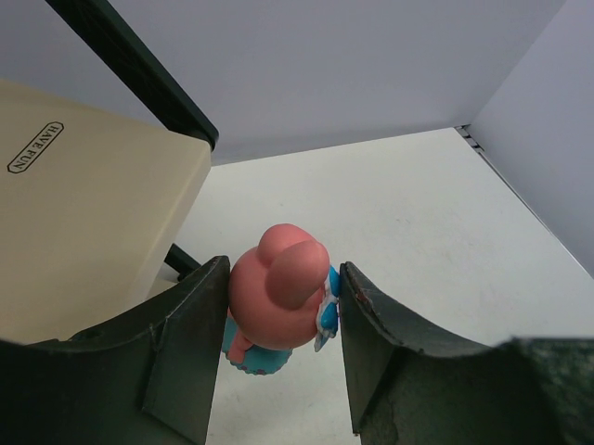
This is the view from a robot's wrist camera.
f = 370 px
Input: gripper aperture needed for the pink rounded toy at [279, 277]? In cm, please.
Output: Best guess: 3.4 cm.
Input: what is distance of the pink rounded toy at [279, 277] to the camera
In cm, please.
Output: Approximately 12.0 cm.
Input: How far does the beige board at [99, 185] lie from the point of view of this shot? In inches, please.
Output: I'd estimate 7.6 in.
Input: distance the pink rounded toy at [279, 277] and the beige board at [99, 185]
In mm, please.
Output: It comes to 130 mm.
